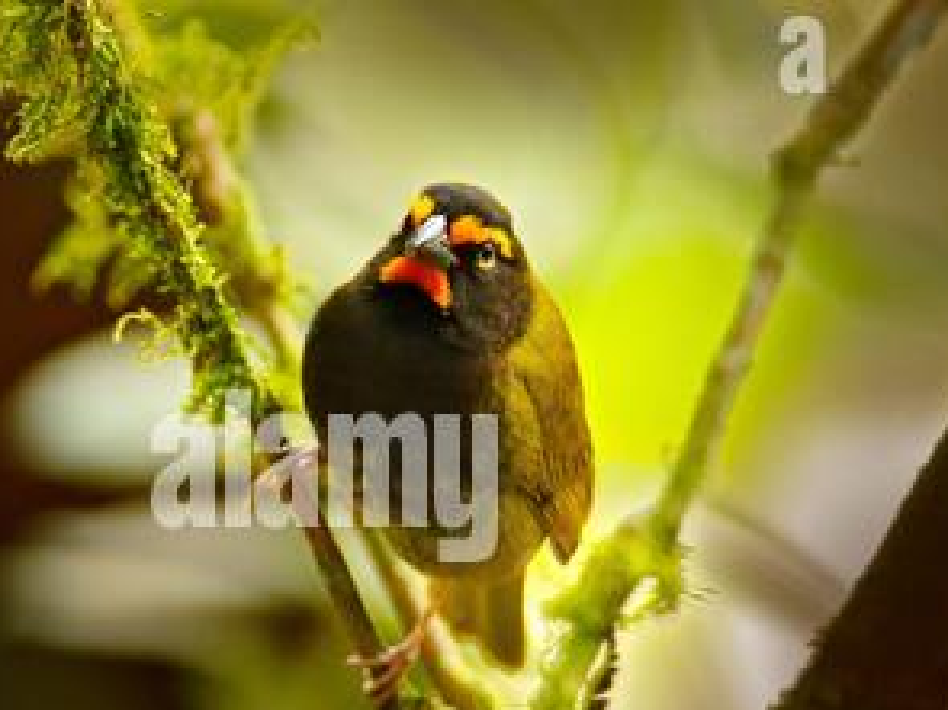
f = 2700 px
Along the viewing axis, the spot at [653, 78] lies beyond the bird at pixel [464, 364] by 7.7 centimeters.
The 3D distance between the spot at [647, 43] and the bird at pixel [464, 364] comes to 11.8 centimeters.
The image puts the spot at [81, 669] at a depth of 65.4 centimeters.
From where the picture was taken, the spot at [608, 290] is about 54.7 centimeters away.
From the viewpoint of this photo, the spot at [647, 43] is 57.6 centimeters away.
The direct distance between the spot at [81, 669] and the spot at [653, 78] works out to 20.1 centimeters.
